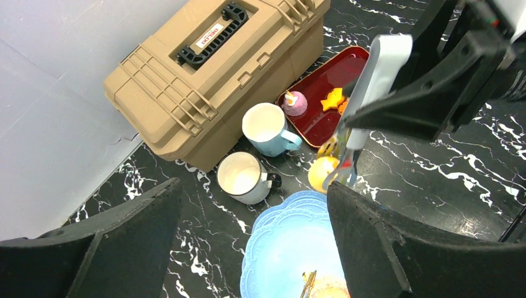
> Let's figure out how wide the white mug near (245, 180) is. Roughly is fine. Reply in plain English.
About 8 centimetres.
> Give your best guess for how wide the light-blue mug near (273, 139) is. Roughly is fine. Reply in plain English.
The light-blue mug near (273, 139): about 8 centimetres.
